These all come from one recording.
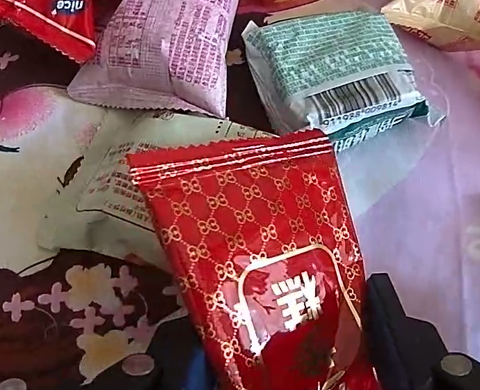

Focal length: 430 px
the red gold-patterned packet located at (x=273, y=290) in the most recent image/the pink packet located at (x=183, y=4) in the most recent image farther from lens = pink packet
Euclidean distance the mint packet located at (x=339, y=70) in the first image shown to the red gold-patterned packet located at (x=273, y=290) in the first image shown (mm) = 87
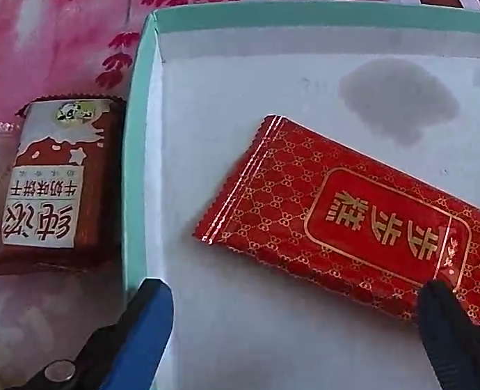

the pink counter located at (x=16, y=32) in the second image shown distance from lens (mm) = 198
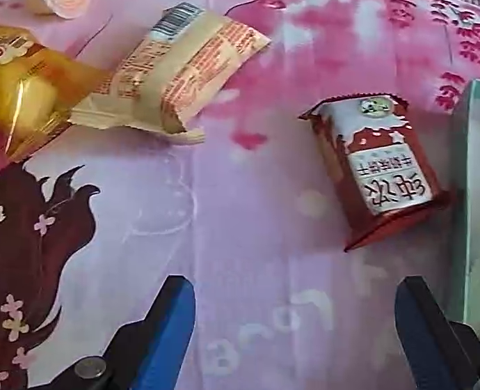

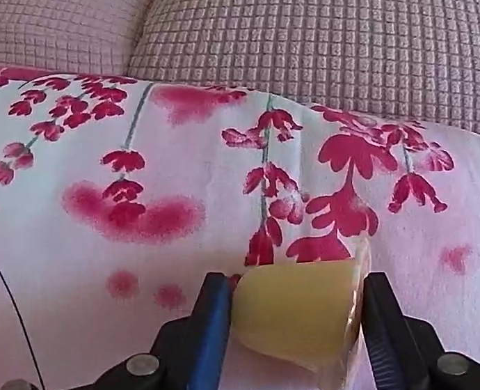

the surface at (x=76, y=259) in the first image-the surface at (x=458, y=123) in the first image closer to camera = surface at (x=76, y=259) in the first image
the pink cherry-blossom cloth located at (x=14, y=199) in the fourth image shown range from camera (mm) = 149
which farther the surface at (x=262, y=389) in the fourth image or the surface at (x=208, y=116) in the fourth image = surface at (x=208, y=116) in the fourth image
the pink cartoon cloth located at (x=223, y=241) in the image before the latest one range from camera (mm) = 186
